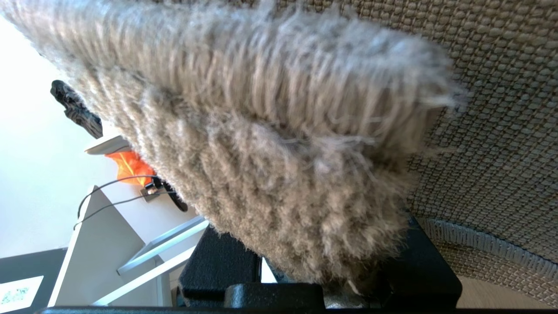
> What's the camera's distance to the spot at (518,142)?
108 mm
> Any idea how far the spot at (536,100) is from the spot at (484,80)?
18 mm
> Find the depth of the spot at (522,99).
97 mm
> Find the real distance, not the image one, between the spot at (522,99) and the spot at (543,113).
9 mm
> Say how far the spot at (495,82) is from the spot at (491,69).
6 mm
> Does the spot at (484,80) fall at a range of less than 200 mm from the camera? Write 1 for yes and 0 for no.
1
